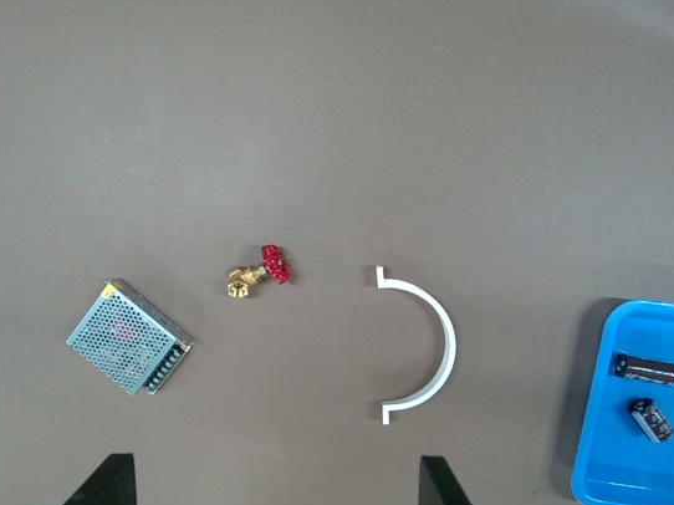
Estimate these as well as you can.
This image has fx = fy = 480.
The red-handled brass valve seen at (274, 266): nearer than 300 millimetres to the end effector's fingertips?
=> no
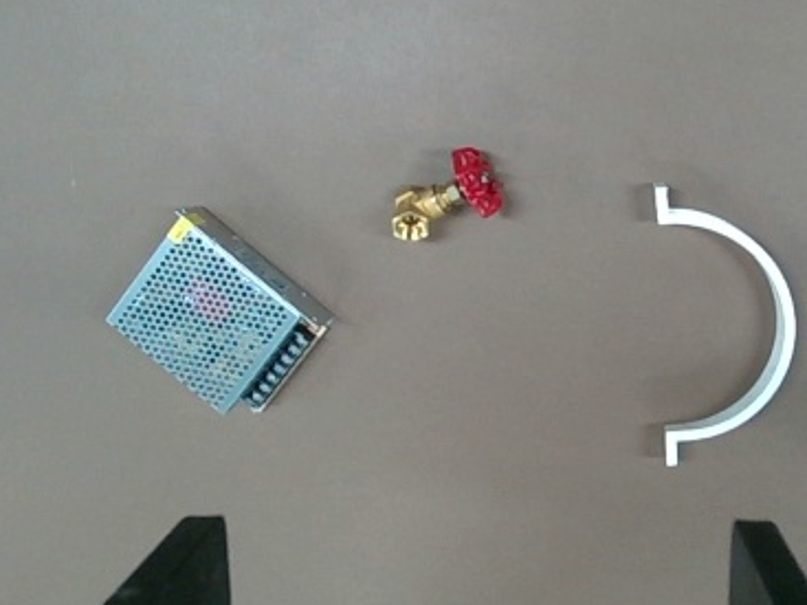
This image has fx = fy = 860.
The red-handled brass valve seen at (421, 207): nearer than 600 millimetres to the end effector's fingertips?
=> yes
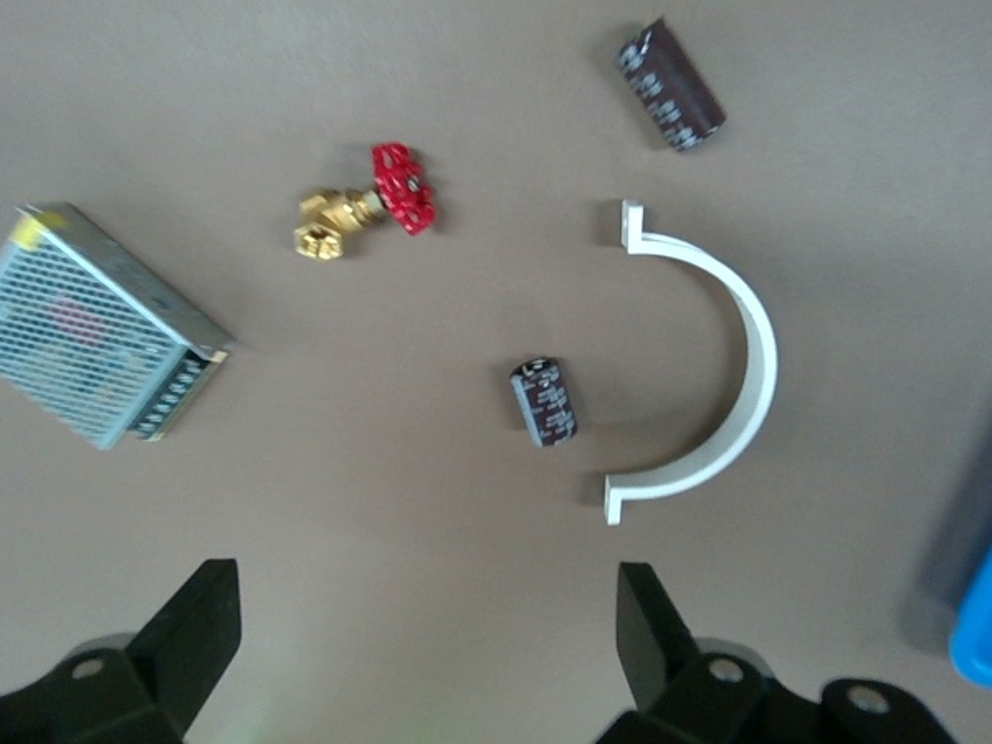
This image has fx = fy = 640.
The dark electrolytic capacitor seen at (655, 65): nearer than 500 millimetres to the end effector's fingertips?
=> yes
